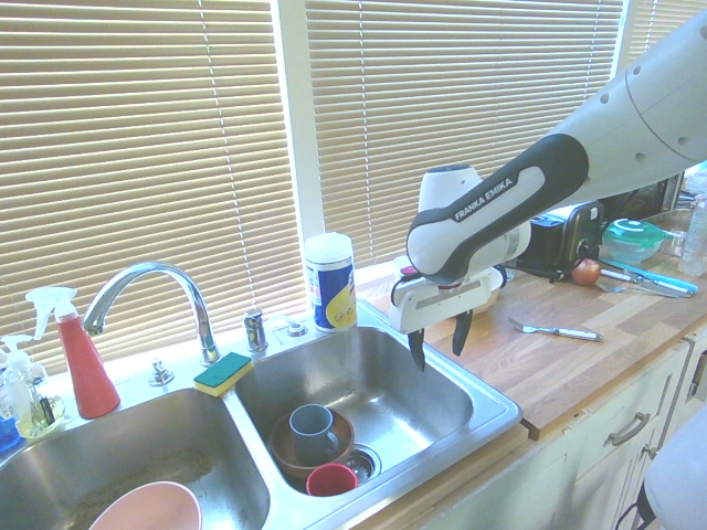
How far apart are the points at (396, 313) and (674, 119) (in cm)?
43.5
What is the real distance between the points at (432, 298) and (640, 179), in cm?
36.2
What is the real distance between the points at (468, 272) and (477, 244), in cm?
6.8
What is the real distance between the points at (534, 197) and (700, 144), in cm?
13.4
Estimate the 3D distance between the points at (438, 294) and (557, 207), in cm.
30.1
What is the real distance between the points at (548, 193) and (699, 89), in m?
0.134
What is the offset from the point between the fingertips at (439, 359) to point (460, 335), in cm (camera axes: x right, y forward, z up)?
3.7, -0.6, 4.5
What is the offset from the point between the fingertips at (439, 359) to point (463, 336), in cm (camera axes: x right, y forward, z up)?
4.3, -0.4, 4.3
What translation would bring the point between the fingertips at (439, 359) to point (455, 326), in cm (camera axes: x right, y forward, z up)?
3.0, 0.0, 6.0
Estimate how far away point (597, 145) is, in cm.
39.8
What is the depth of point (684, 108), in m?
0.347
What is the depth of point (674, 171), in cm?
39.6
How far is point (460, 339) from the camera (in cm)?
79.0
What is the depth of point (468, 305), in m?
0.756
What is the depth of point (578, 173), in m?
0.405
